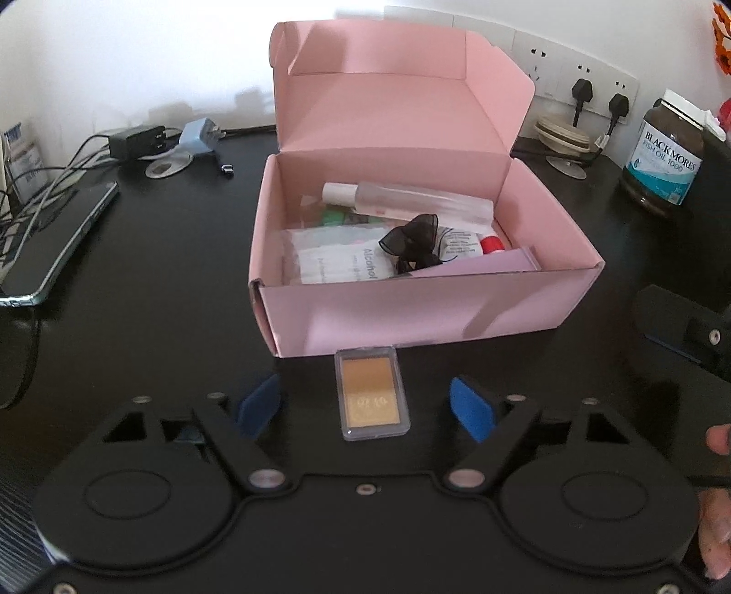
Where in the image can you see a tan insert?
(371, 395)

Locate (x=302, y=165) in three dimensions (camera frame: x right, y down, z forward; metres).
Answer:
(-0.041, -0.086, 0.208)

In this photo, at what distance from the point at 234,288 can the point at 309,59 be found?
0.686ft

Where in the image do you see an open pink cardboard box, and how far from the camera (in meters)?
(425, 315), 0.157 meters

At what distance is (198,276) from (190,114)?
304 mm

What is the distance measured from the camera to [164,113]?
35.2 cm

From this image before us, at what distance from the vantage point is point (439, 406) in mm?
157

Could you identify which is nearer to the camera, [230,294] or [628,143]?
[230,294]

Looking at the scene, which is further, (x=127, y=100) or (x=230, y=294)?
(x=127, y=100)

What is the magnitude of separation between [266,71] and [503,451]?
1.455ft

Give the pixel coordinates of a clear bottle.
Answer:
[411,204]

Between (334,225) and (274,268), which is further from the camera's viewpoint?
(334,225)

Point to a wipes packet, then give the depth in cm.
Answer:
(341,265), 18.9 cm

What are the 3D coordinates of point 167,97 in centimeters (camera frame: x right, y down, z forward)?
(-26.2, -26.5, 33.7)

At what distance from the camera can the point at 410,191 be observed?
0.210m

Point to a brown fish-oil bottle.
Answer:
(663,156)

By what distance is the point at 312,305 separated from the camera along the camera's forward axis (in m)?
0.139

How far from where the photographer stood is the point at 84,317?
175mm

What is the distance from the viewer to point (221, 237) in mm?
233

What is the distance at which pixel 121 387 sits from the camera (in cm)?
14.9

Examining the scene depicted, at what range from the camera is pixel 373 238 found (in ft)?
0.650

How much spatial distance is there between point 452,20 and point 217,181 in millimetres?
332

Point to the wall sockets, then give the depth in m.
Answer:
[564,75], 0.344 m
